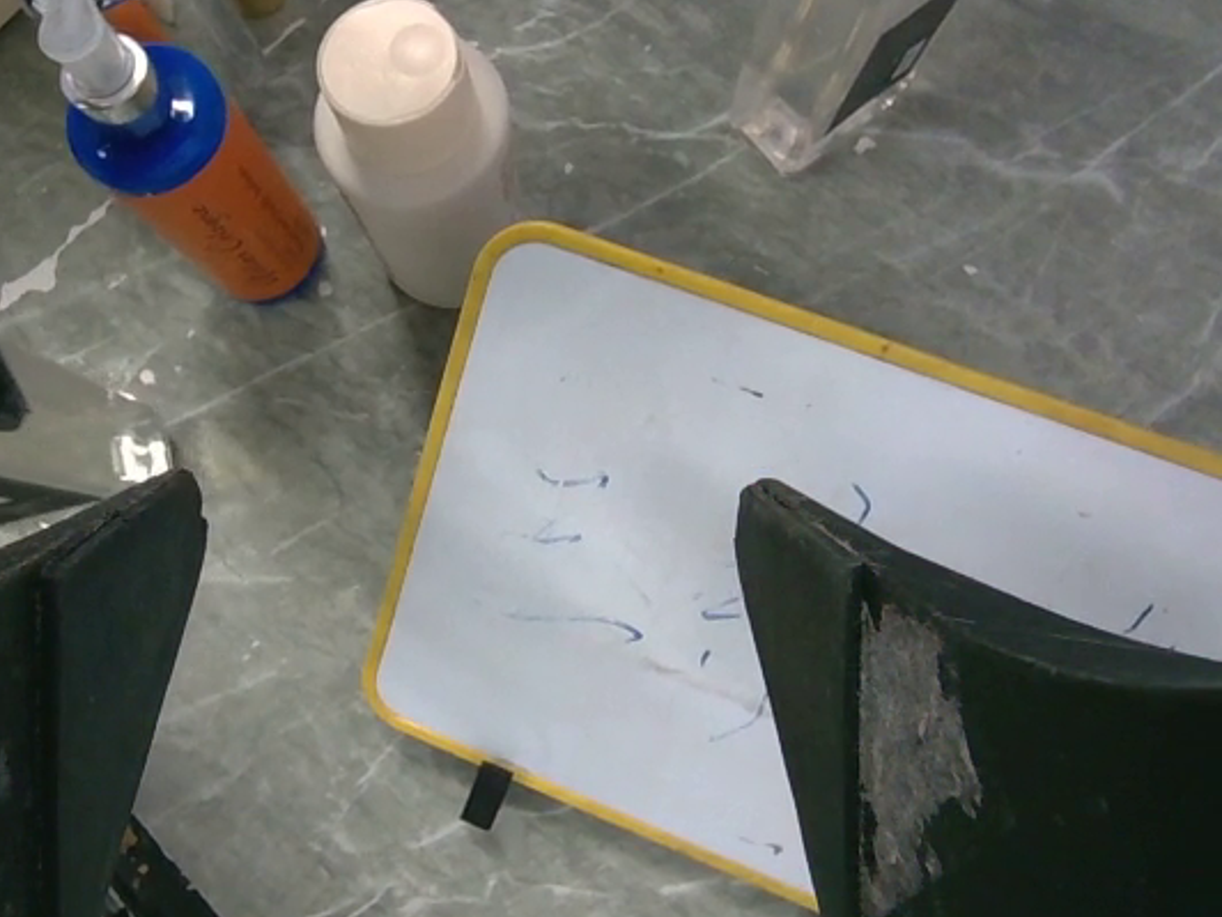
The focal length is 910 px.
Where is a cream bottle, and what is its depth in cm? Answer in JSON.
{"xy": [412, 125], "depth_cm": 28.2}
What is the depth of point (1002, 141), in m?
0.424
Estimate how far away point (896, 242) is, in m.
0.417
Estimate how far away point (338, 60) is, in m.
0.286
